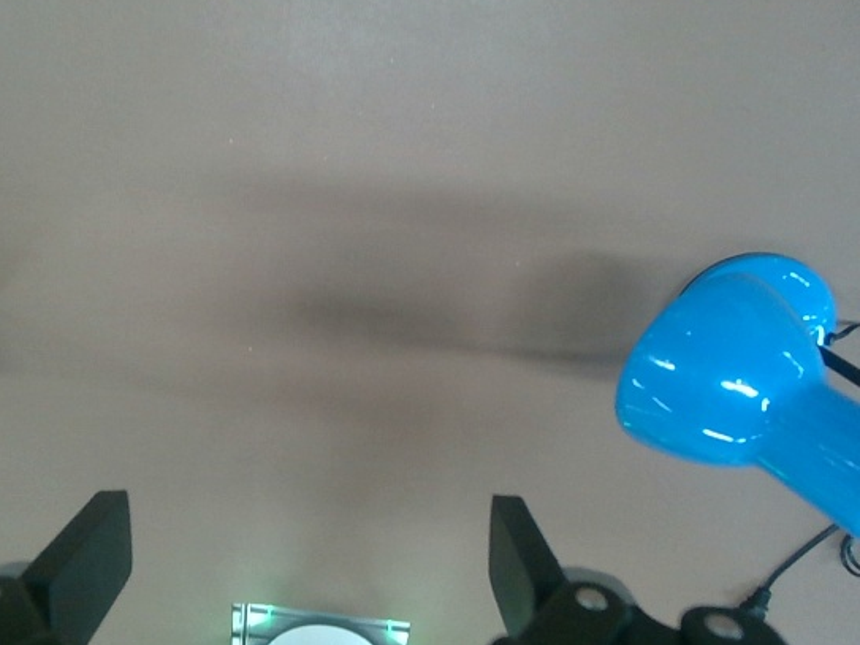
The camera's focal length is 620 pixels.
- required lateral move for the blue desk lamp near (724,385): right
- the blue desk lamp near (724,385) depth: 12.0 inches
